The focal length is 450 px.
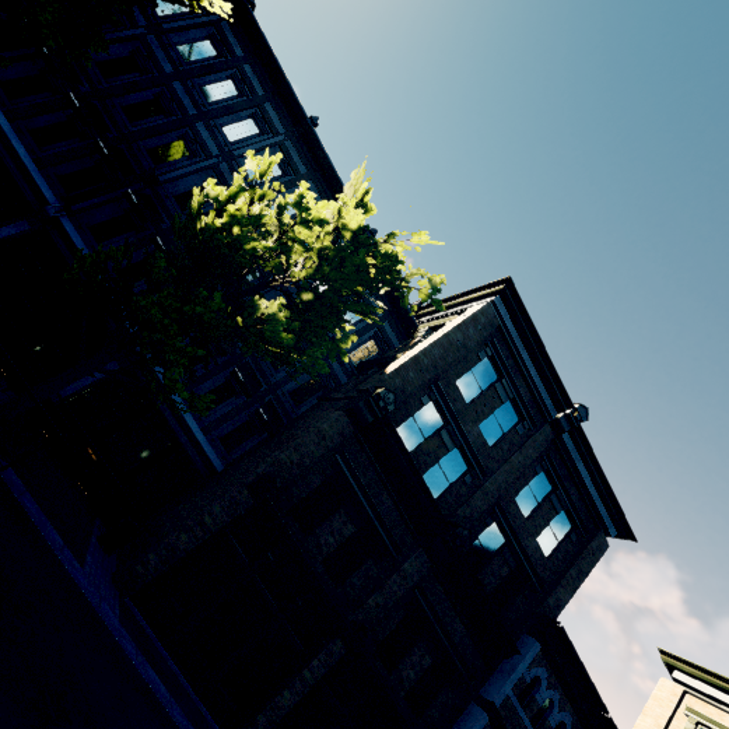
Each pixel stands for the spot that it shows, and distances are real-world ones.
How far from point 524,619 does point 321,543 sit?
854cm

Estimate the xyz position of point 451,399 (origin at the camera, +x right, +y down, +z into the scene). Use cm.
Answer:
(296, 119, 1541)

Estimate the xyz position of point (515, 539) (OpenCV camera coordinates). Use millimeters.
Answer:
(5311, 6137, 16093)

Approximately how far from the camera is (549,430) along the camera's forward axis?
17299 mm

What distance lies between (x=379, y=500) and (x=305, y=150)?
1385 cm

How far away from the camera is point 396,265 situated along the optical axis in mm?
10537

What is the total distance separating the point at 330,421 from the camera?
1305cm

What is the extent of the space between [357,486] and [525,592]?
791cm

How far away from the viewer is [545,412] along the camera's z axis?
1721 cm

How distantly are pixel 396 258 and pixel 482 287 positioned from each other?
26.1 ft

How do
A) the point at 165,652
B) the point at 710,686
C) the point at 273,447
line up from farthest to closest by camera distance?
the point at 710,686
the point at 273,447
the point at 165,652

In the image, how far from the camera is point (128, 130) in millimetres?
15057

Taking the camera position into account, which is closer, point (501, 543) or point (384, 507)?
point (384, 507)

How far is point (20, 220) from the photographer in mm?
13205

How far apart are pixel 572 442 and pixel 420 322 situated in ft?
25.6

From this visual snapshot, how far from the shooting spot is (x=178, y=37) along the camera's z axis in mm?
16150

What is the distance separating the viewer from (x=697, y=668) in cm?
1955

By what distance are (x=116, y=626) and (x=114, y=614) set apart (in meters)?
0.33

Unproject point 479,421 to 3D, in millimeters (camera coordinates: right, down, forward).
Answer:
(4028, 2007, 15906)

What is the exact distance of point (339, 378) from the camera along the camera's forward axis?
1787 centimetres

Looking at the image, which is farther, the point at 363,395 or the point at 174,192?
the point at 174,192

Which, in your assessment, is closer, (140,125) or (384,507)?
(384,507)

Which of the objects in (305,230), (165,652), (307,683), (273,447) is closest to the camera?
(305,230)
